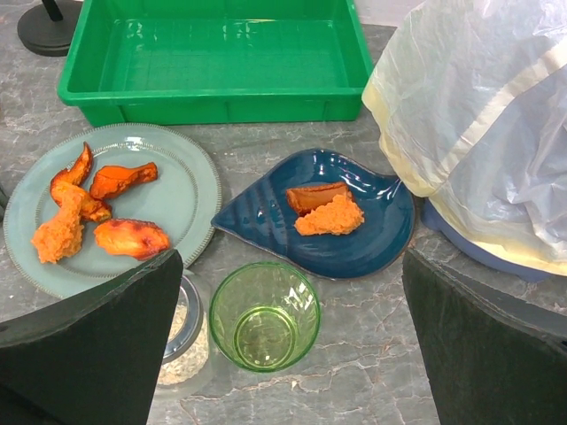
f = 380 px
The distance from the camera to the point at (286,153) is 47.9 centimetres.
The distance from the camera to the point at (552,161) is 24.1 centimetres.
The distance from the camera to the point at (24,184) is 41.7 centimetres.
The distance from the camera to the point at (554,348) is 6.2 centimetres.
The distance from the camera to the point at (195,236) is 39.5 centimetres.
